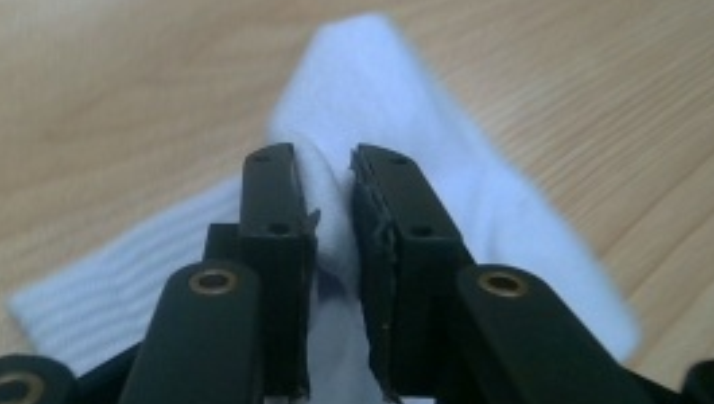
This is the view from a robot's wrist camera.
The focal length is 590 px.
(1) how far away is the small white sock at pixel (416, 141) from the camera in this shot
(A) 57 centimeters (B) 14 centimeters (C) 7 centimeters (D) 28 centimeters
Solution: B
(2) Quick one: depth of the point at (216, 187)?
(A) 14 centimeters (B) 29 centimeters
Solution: A
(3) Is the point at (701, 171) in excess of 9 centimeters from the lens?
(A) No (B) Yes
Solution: B
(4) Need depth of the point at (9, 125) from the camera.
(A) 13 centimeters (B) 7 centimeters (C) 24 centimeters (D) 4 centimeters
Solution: A
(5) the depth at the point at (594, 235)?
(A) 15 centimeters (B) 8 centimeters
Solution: A
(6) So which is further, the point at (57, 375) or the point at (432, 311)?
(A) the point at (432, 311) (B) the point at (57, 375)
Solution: A
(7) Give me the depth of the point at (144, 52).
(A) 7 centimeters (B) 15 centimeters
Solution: B
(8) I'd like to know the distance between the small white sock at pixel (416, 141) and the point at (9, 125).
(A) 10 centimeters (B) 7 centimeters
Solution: A
